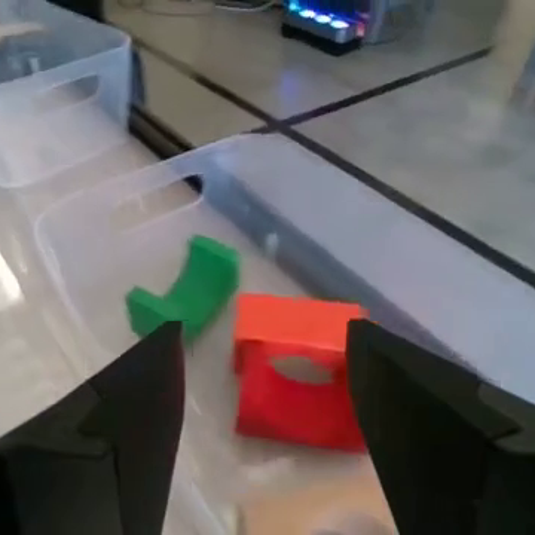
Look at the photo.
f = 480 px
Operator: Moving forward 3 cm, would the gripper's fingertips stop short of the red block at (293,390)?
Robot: Yes
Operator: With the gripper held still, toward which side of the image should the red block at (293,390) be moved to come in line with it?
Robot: Left
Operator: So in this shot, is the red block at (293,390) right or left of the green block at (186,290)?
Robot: Right
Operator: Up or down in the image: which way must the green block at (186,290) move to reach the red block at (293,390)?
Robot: Down
